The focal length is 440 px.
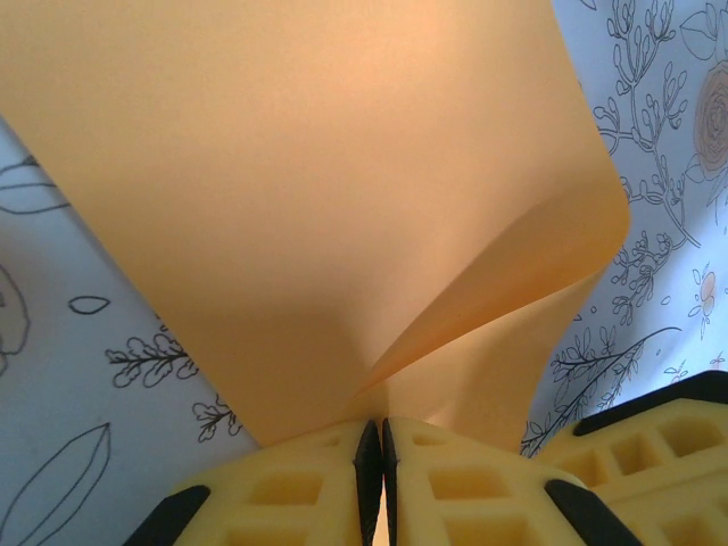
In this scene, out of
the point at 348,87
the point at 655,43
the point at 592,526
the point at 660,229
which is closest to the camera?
the point at 592,526

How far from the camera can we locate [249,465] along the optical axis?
73mm

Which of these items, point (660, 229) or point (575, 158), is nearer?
point (575, 158)

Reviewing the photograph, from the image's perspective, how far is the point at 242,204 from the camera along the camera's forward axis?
70 mm

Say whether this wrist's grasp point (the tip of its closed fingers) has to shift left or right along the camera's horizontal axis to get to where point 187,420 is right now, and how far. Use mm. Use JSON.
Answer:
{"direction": "left", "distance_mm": 31}

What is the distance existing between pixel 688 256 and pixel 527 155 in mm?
104

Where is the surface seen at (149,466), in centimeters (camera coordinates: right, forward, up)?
(-3.5, 6.9, -3.1)

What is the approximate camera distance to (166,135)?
0.063 metres

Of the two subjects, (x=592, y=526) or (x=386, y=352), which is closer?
(x=592, y=526)

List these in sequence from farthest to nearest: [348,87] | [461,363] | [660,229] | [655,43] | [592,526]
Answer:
[660,229] → [655,43] → [461,363] → [348,87] → [592,526]

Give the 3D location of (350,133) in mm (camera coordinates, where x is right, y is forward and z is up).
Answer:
(-3, 79, 25)

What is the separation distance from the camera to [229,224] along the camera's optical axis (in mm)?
70

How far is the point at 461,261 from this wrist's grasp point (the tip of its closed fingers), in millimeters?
42

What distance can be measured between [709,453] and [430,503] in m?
0.064

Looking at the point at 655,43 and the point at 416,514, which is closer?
the point at 416,514

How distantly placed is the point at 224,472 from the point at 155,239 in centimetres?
3.9

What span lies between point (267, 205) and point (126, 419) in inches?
1.55

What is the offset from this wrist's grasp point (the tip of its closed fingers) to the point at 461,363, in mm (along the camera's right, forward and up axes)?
(20, 10, 13)

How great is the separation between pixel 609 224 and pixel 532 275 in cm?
3.6

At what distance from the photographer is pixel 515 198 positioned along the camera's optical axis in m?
0.105

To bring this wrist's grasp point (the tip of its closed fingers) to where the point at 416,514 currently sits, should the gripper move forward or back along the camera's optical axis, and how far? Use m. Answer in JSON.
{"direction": "back", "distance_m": 0.033}

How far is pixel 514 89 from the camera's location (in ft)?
0.325

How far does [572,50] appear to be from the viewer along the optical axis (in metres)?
0.108

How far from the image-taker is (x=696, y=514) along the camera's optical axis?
7.9 centimetres

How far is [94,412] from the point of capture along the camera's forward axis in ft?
0.210

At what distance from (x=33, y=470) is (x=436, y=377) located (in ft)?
0.241

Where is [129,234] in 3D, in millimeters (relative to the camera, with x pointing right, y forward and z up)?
(-34, 62, 6)
